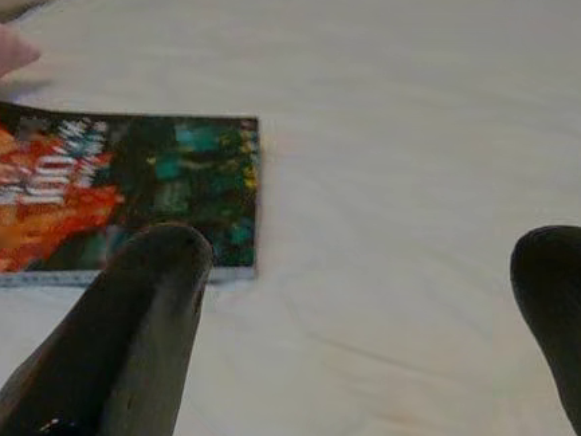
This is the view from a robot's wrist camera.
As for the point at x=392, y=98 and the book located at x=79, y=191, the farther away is the point at x=392, y=98.
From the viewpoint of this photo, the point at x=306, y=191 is 36.8 cm away.
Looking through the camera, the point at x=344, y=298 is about 29.2 cm away.
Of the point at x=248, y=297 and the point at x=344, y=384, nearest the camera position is the point at x=344, y=384.
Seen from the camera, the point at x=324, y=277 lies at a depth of 30.5 cm.
